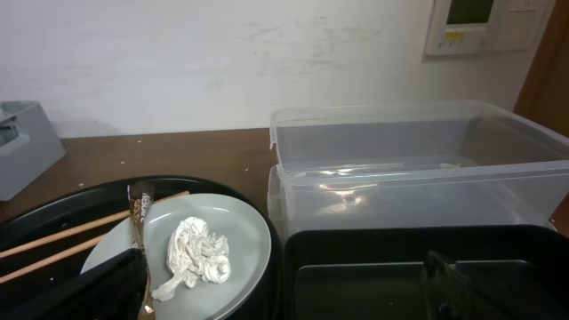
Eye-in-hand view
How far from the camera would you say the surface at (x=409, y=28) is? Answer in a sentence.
I'd say 21.6 in.

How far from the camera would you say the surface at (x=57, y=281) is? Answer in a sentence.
I'd say 11.5 in.

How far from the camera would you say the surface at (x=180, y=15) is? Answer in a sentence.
I'd say 20.3 in.

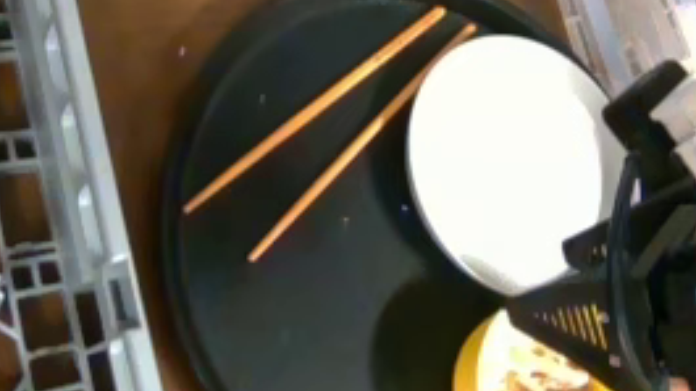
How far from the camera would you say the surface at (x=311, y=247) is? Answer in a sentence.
I'd say 20.3 in.

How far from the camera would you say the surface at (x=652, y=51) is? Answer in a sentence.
I'd say 24.0 in.

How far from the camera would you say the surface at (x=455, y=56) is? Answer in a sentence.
I'd say 22.8 in.

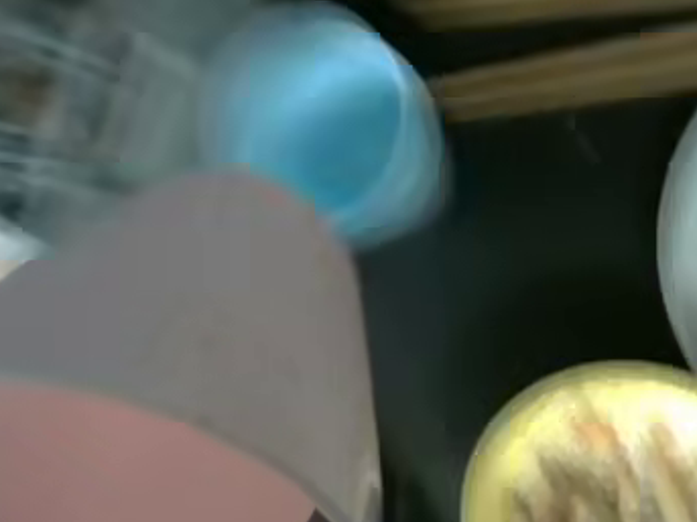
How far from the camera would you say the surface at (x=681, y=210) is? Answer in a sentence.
I'd say 10.3 in.

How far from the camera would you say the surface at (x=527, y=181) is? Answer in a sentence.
I'd say 11.6 in.

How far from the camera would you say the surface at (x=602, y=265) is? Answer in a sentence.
I'd say 11.1 in.

